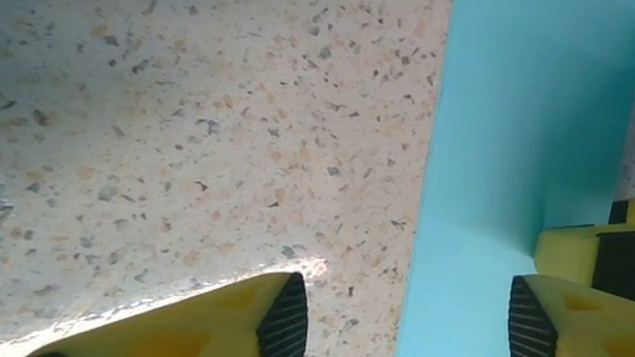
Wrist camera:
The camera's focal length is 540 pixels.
How far ahead of the fingertips, along the gripper's axis, is the paper located at (548, 26) (inches)? Leave out the unit.
Answer: 5.2
how much do i slide the jaws over and up or down so they're lined up on the paper located at (548, 26)
I need it in inches. Leave out the unit. Count left and down as positive.
Answer: (-2.1, -0.2)
